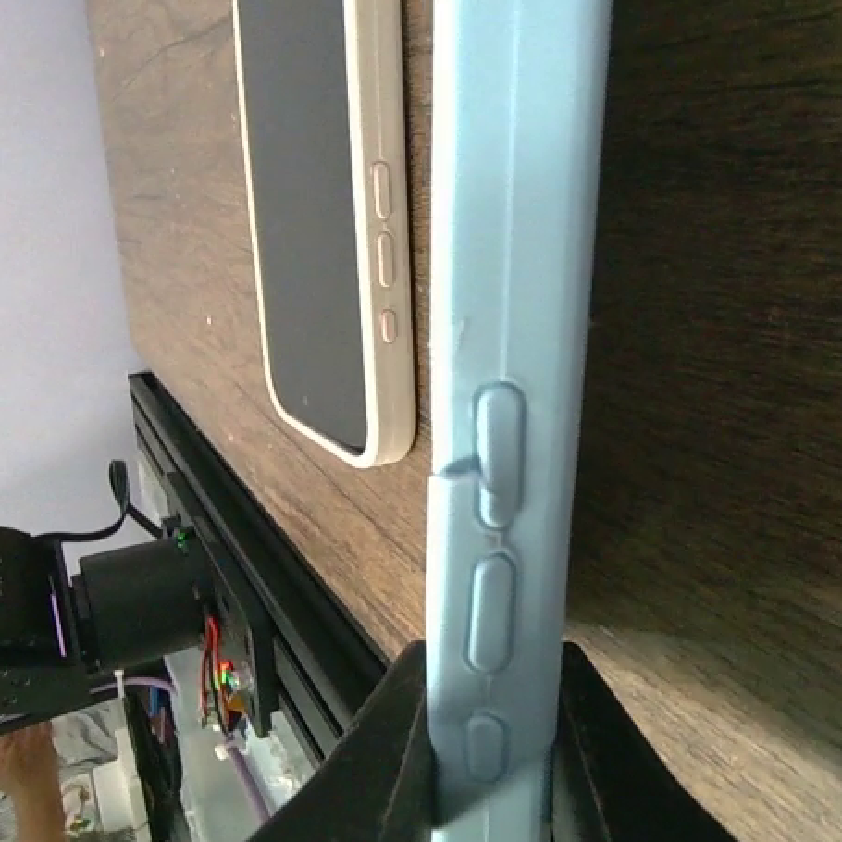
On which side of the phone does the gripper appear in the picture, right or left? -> Right
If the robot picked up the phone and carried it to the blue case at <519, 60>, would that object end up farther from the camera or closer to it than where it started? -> Closer
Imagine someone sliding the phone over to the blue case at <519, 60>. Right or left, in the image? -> Right
